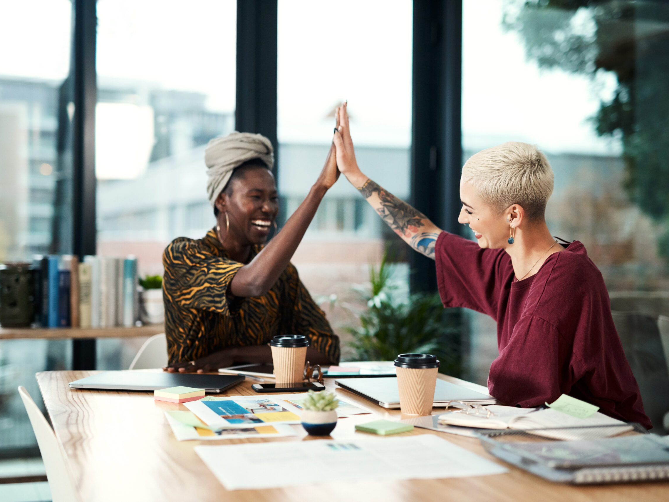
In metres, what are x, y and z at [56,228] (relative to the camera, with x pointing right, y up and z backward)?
(-1.49, 0.12, -3.52)

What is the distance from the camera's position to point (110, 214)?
11.7ft

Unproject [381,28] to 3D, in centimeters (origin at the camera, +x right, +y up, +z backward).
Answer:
(29, 138, -409)

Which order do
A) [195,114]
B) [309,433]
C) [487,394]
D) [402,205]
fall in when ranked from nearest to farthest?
1. [309,433]
2. [487,394]
3. [402,205]
4. [195,114]

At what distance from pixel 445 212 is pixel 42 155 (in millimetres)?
2309

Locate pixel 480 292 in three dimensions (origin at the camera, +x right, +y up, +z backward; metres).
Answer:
(0.45, -0.12, -2.01)

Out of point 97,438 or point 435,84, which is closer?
point 97,438

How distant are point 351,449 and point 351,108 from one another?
3236mm

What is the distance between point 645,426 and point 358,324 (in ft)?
8.11

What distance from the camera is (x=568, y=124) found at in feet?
12.3

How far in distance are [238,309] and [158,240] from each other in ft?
5.96

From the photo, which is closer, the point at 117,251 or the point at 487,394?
the point at 487,394

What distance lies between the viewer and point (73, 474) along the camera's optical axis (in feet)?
3.20

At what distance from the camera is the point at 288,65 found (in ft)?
12.6

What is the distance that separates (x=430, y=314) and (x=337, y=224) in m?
0.77

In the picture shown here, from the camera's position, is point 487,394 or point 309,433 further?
point 487,394

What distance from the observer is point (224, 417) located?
4.13 feet

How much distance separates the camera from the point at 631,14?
3652mm

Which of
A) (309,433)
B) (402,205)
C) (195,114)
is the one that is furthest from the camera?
(195,114)

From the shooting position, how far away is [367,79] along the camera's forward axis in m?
4.07

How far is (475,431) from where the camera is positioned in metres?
1.17

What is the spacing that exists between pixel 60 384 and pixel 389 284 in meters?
2.42

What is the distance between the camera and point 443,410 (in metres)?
1.41
